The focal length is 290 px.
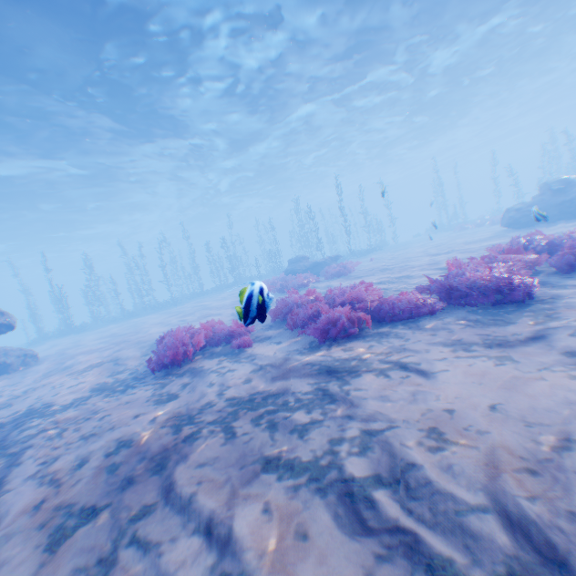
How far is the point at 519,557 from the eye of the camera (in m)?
1.47

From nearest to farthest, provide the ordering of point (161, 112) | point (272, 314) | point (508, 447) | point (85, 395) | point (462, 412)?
point (508, 447) < point (462, 412) < point (85, 395) < point (272, 314) < point (161, 112)

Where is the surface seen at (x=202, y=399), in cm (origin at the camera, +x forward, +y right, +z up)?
(435, -127, -167)

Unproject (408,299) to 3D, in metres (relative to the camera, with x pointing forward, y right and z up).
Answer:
(5.88, 2.43, -0.23)

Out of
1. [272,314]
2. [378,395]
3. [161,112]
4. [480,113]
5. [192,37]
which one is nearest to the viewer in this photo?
[378,395]

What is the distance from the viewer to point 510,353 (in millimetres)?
3385

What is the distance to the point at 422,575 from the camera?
1.51 metres

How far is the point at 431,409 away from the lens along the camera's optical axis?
2744 mm

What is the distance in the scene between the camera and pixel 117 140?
20.6m

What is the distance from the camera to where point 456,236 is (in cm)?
2308

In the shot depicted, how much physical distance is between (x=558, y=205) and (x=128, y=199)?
37276 mm

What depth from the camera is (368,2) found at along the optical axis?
46.7 feet

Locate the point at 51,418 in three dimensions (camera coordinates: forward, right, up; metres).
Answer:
(5.25, -4.27, -2.36)

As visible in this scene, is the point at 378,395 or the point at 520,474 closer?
the point at 520,474

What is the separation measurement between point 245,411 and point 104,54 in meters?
17.3

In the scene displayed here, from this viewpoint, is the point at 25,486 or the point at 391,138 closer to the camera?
the point at 25,486

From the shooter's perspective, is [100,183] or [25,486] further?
[100,183]

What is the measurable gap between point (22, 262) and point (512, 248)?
2687 inches

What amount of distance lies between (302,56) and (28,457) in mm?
20788

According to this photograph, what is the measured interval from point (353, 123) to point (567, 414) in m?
31.5

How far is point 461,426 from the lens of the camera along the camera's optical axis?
2.43m

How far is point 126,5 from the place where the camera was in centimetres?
1131

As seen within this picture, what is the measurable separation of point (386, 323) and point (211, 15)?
15323 mm
